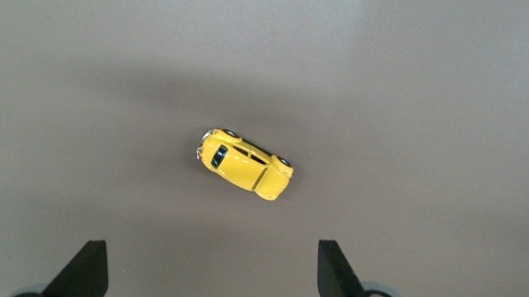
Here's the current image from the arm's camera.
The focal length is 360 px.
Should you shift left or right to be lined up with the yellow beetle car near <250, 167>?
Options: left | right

right

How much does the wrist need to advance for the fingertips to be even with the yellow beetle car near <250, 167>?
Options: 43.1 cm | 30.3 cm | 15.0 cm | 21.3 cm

21.3 cm

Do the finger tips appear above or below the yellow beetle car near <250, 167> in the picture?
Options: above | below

below

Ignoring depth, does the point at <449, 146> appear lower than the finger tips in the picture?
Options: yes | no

no

